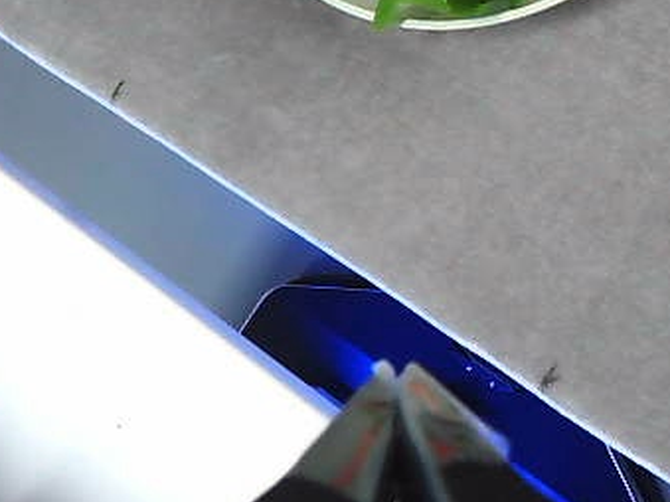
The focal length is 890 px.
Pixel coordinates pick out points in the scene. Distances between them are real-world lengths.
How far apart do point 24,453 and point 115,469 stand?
4.7 cm

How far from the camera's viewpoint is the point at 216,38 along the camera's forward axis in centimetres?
37.6

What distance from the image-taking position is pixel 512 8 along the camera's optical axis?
0.31 meters

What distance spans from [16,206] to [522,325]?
0.747 ft

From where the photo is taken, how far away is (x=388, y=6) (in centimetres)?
31.0

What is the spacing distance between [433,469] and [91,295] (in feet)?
1.01

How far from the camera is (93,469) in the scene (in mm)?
388

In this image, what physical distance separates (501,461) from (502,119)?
244mm

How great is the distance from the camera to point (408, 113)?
344 millimetres

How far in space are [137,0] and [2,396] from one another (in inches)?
7.18

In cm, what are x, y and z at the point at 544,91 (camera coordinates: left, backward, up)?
(-7.8, -32.6, 5.9)

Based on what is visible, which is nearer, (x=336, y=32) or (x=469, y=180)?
(x=469, y=180)

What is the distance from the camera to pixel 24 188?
0.40m

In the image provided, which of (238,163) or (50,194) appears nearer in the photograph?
(238,163)

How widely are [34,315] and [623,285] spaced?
0.810ft

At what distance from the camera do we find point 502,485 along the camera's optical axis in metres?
0.10

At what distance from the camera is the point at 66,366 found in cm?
39.1

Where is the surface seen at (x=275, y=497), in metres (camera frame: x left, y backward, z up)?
(0.006, -0.093, -0.025)

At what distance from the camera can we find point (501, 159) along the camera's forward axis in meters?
0.33

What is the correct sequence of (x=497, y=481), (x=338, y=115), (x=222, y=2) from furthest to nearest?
(x=222, y=2) → (x=338, y=115) → (x=497, y=481)

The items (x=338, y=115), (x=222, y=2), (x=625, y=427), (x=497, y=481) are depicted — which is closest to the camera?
(x=497, y=481)

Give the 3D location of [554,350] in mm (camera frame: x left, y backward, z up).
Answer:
(-78, -314, -36)

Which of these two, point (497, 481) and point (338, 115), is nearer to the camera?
point (497, 481)
